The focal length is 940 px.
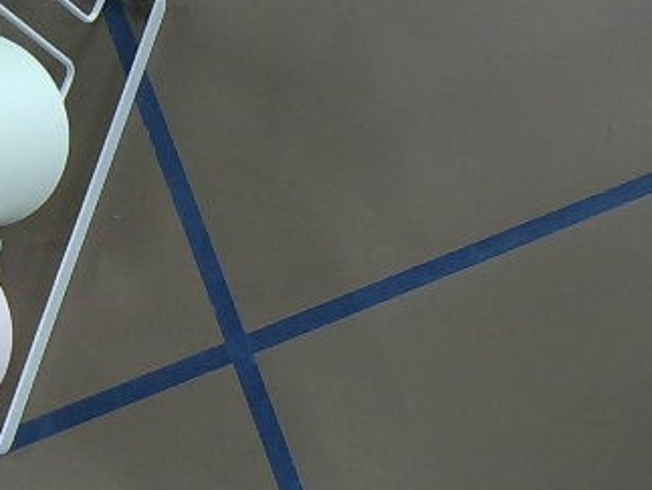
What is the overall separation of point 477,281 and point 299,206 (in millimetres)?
92

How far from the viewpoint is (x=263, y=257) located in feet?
1.478

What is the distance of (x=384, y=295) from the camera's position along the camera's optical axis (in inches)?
17.51

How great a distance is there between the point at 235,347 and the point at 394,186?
106 mm

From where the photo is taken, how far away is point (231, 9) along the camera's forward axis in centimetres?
46.8

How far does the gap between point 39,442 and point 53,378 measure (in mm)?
29

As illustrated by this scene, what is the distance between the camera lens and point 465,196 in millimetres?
449

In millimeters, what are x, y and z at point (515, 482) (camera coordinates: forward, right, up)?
(429, 87, -110)

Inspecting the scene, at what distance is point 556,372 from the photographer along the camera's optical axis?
1.427 ft

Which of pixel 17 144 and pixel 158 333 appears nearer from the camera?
pixel 17 144

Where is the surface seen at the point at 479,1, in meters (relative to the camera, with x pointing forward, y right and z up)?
(0.462, 0.077, 0.123)

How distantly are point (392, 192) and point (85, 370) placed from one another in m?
0.163

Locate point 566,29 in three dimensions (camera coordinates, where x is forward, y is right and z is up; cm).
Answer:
(45.7, 12.0, 10.8)

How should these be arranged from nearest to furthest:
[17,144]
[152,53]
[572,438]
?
[17,144] → [572,438] → [152,53]

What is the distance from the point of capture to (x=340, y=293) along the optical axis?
0.446 metres

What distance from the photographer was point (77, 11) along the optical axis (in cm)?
45.4

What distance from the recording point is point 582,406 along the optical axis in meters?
0.432

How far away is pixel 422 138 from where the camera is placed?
0.454 m

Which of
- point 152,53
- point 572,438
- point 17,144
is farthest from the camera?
point 152,53

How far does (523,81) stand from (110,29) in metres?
0.204

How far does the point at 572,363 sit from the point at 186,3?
0.257 m

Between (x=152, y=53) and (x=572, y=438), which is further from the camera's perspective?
(x=152, y=53)

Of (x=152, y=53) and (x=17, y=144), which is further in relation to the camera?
(x=152, y=53)
